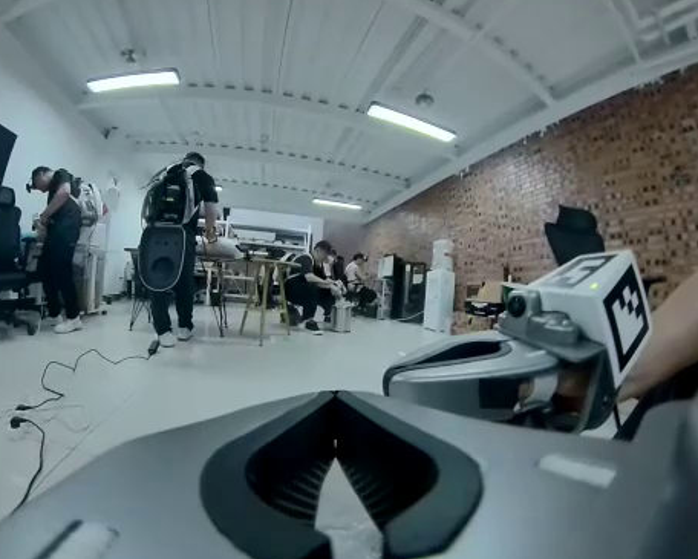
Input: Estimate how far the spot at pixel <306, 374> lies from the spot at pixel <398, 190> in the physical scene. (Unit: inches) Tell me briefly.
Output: The spot at pixel <398, 190> and the spot at pixel <306, 374> are 184.1 in apart.
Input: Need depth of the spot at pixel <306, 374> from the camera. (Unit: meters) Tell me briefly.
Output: From the viewpoint of this photo, the spot at pixel <306, 374> is 1.265 m away.
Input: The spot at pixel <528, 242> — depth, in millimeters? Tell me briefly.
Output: The spot at pixel <528, 242> appears at a camera distance of 2235 mm.
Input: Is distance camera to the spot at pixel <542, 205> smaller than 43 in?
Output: no
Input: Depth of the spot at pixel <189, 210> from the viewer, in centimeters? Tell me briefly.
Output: The camera is separated from the spot at pixel <189, 210> by 136.7 cm.
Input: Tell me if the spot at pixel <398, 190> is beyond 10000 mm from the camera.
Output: no
